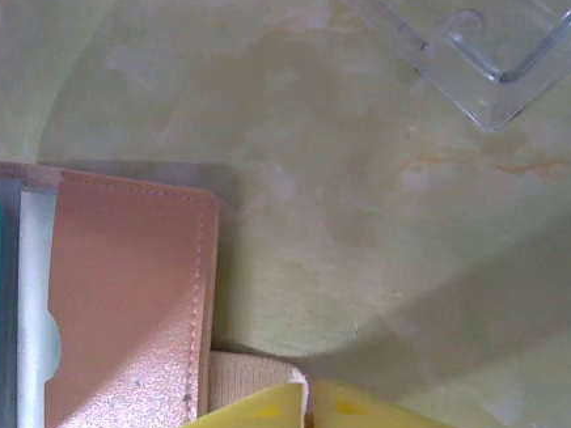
- How far away from the viewer does the spot at pixel (x=28, y=325) sit?
A) 83 millimeters
B) 271 millimeters
C) 150 millimeters
D) 46 millimeters
- C
- Estimate the distance from the camera to the spot at pixel (x=253, y=12).
A) 222 millimeters
B) 124 millimeters
C) 69 millimeters
D) 400 millimeters
- B
- So is the spot at pixel (x=537, y=46) further from the camera than 200 millimeters, would you say?
A) No
B) Yes
- A
- Of the spot at pixel (x=497, y=208) and the spot at pixel (x=106, y=265), which is a longer way from the camera?
A) the spot at pixel (x=106, y=265)
B) the spot at pixel (x=497, y=208)
- A
